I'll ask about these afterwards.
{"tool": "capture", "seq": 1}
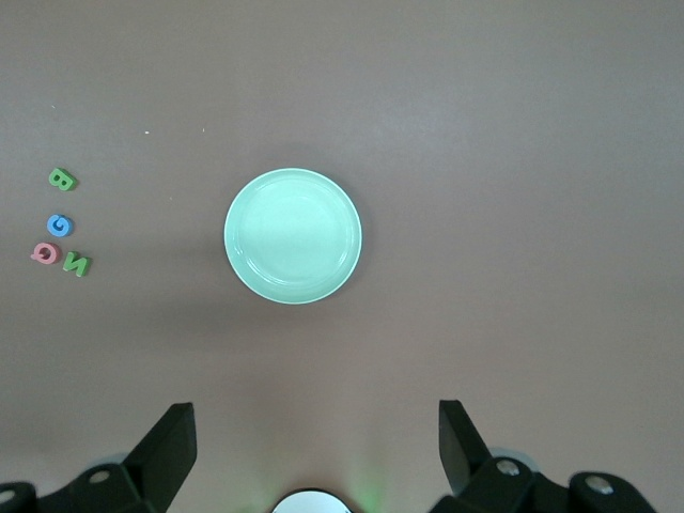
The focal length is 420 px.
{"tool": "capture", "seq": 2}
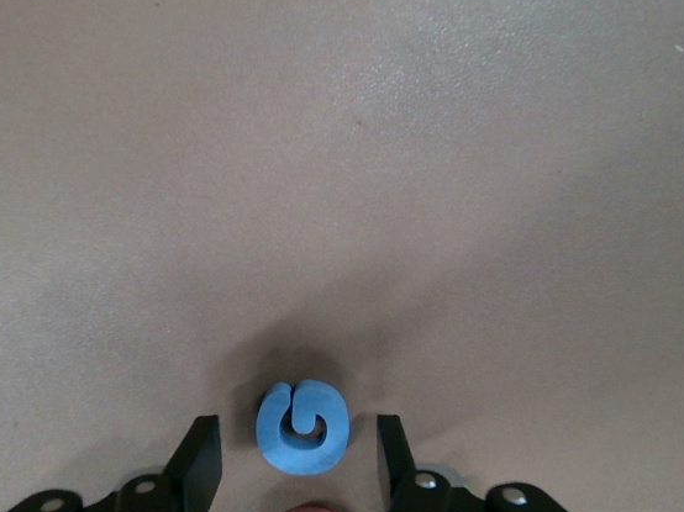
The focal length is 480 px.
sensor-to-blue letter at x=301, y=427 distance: 6 inches
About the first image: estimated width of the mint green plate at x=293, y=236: 8 inches
